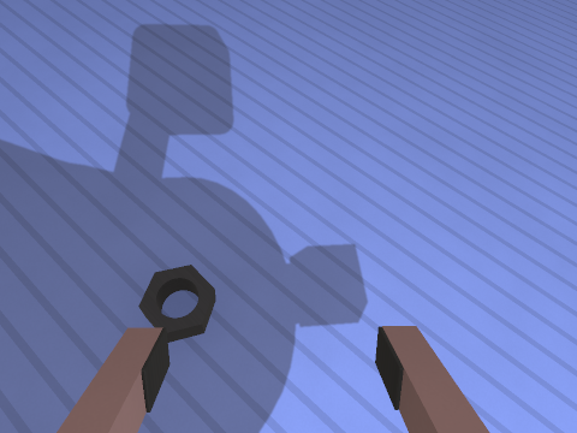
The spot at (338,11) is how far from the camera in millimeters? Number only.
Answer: 306
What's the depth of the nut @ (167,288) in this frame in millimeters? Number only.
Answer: 145
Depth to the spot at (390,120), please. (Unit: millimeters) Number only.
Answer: 235
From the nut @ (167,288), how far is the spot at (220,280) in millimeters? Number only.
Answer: 24
